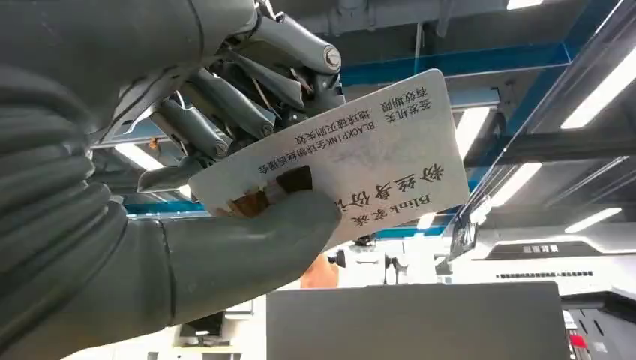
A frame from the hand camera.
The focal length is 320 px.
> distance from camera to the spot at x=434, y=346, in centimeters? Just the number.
38.2
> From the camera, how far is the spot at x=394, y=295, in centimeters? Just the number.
39.7
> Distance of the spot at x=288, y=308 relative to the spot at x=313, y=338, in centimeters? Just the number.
4.7
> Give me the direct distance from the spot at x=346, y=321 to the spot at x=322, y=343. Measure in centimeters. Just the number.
3.9
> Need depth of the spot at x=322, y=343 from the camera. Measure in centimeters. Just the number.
39.3
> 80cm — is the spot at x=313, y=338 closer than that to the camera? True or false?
True
